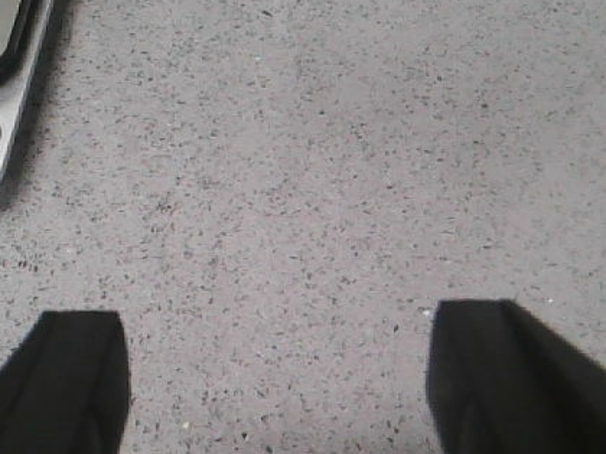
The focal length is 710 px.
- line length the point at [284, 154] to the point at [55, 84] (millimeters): 121
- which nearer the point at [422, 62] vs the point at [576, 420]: point at [576, 420]
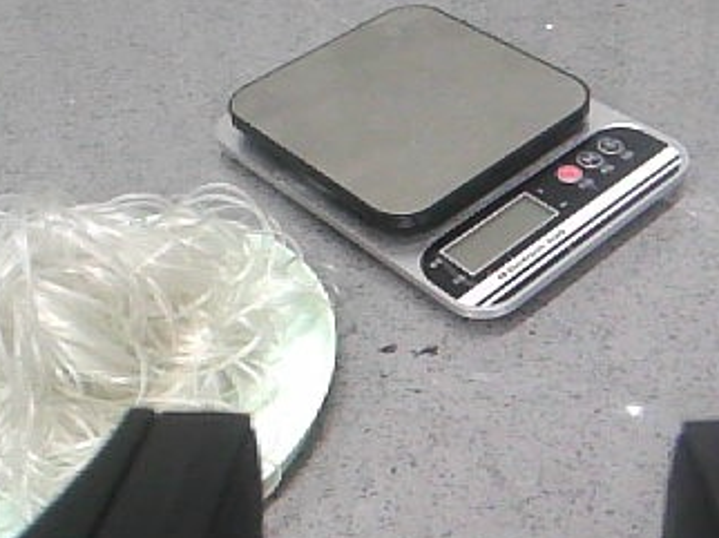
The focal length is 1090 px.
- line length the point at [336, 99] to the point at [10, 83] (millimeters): 225
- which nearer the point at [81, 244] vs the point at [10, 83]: point at [81, 244]
